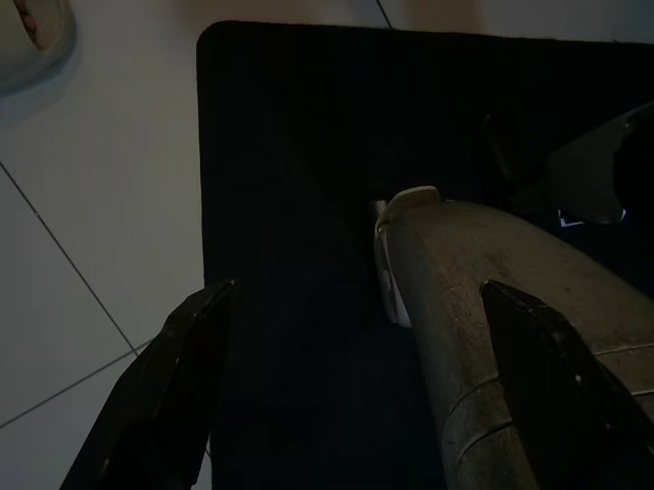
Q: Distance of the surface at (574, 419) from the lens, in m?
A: 0.070 meters.
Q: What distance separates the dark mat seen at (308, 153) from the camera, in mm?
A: 598 millimeters.
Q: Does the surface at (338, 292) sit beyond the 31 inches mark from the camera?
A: No.
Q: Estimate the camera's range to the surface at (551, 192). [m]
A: 0.479 meters.
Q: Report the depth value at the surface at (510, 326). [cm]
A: 9.4 centimeters.
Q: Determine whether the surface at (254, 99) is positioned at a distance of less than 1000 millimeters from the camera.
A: Yes.
